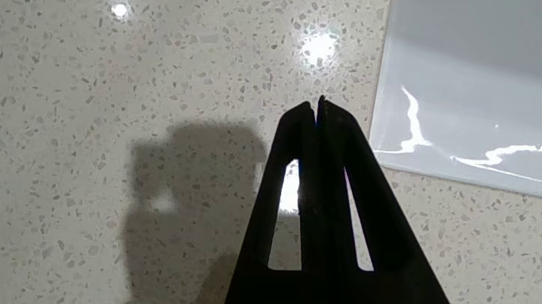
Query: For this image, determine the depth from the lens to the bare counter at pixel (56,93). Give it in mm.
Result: 298 millimeters
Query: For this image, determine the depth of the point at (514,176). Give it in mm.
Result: 438 millimeters
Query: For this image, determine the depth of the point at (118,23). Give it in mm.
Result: 302 millimeters
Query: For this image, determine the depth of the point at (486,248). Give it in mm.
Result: 301 millimeters
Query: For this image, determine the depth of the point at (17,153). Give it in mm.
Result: 294 millimeters
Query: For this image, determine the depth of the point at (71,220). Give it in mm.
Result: 293 millimeters
